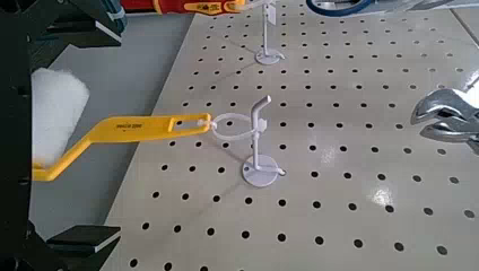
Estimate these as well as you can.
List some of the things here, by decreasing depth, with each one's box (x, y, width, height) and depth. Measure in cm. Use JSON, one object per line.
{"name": "white metal hook", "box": [255, 1, 30, 64], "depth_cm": 33.0}
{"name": "white metal hook", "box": [243, 95, 43, 92], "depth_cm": 22.7}
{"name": "white zip tie", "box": [107, 7, 18, 13], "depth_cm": 22.2}
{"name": "white pegboard", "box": [105, 0, 374, 271], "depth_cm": 20.9}
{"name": "yellow handled paint roller", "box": [33, 113, 178, 69], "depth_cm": 18.3}

